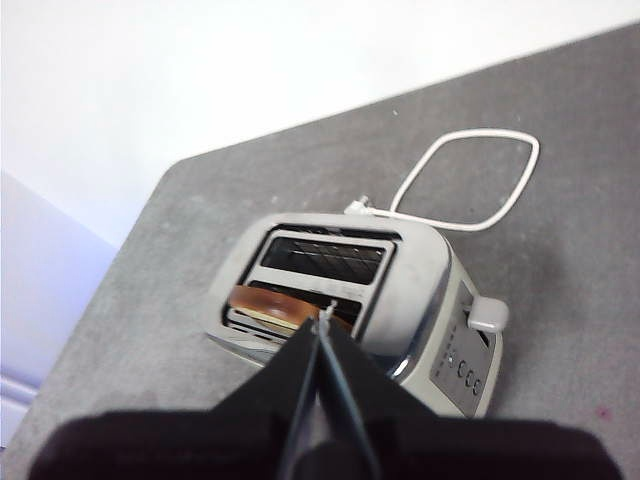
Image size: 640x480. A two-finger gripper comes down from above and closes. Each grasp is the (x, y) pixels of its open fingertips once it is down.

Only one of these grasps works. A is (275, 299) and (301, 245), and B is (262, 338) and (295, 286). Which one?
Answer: B

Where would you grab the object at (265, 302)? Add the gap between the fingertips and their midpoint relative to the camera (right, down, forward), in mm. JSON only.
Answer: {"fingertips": [[260, 335], [282, 286]], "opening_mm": 46, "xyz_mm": [-49, 61, 387]}

